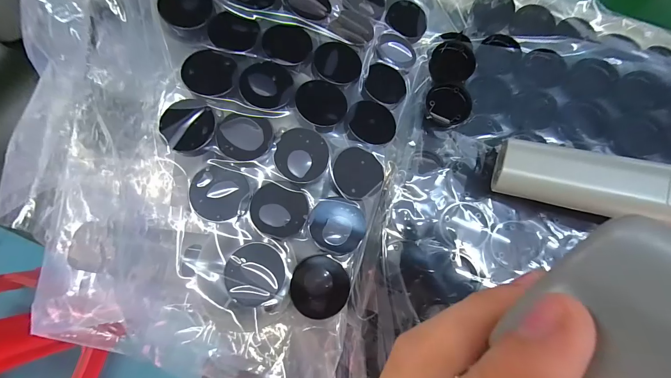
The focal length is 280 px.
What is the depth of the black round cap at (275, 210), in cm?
14.5
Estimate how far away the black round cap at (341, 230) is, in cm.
14.9
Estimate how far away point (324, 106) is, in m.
0.16
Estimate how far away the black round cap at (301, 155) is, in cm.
15.1
